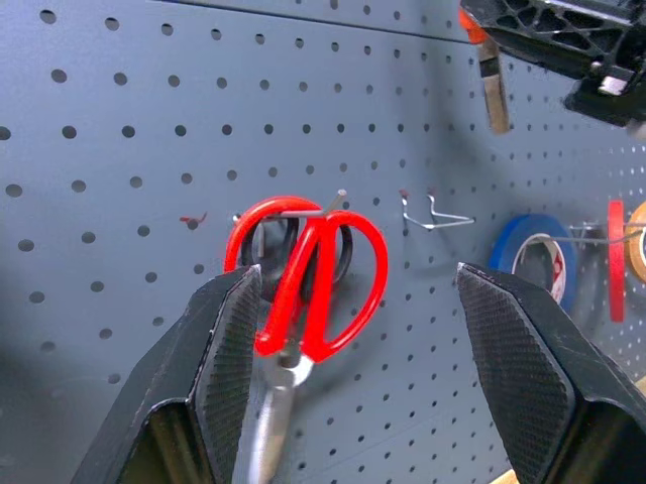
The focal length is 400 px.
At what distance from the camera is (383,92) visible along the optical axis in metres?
0.268

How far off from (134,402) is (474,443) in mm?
392

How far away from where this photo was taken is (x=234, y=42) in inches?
8.53

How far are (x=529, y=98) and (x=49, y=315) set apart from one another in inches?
15.01

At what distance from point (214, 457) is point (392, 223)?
23.2 centimetres

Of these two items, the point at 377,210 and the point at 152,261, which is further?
the point at 377,210

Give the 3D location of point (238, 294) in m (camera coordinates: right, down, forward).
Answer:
(-0.018, 0.011, 0.087)

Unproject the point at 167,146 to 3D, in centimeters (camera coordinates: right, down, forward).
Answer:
(-8.2, -5.1, 20.7)

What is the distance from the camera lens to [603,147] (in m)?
0.410

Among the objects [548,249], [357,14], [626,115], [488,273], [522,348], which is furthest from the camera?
[548,249]

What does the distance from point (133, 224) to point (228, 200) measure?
51 mm

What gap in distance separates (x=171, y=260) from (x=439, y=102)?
8.54 inches

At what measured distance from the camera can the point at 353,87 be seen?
0.257m

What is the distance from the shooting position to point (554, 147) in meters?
0.368

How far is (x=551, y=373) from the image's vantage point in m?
0.064

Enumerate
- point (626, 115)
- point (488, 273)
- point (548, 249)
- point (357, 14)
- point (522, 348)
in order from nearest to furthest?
point (522, 348)
point (488, 273)
point (626, 115)
point (357, 14)
point (548, 249)

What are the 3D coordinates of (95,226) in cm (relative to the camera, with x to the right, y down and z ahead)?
(-11.3, -0.9, 19.6)

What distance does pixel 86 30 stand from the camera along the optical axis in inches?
7.21

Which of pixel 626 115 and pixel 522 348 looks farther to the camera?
pixel 626 115

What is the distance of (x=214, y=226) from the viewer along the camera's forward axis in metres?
0.224

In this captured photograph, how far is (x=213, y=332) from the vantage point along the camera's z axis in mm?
72

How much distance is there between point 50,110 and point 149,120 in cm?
4.2

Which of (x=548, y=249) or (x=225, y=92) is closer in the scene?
(x=225, y=92)
